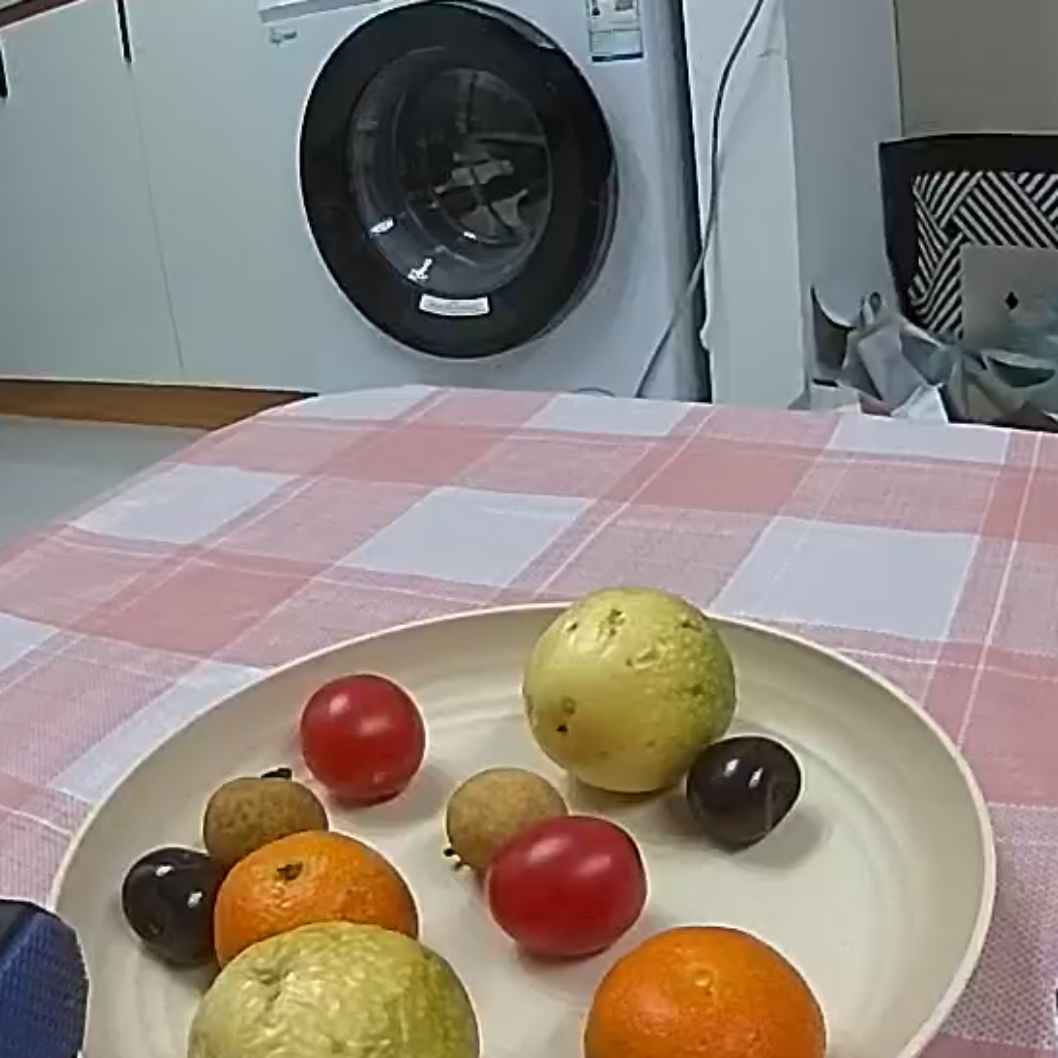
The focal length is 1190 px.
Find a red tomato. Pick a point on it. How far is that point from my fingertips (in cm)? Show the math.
Where the fingertips would meet: at (580, 920), depth ≈ 12.9 cm
Red tomato: at (565, 882), depth ≈ 22.5 cm
Forward = object depth - fingertip depth = 22.5 - 12.9 = 9.6 cm
Right of the fingertips ≈ -0.2 cm
Down from the fingertips ≈ 1.9 cm
Total distance = sqrt(forward^2 + right^2 + down^2) = sqrt(9.6^2 + (-0.2)^2 + 1.9^2) = 9.8 cm
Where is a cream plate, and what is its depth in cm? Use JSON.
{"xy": [865, 882], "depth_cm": 24.6}
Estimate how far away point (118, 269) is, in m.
1.99
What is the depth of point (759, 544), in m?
0.41
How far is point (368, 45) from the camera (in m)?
1.41
